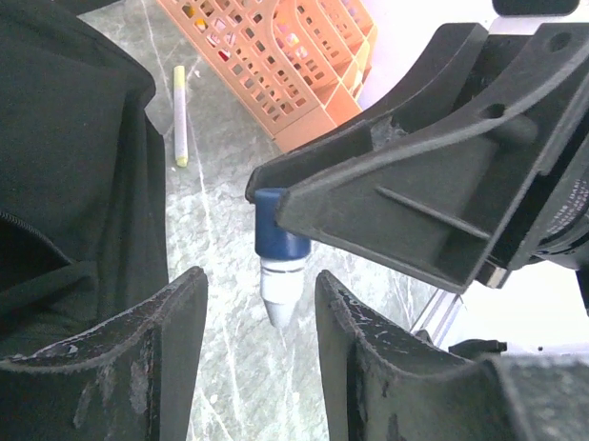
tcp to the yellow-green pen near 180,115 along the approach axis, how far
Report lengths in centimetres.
About 28.9 centimetres.
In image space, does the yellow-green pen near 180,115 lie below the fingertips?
No.
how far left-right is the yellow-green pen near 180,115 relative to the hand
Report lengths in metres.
Something like 0.100 metres left.
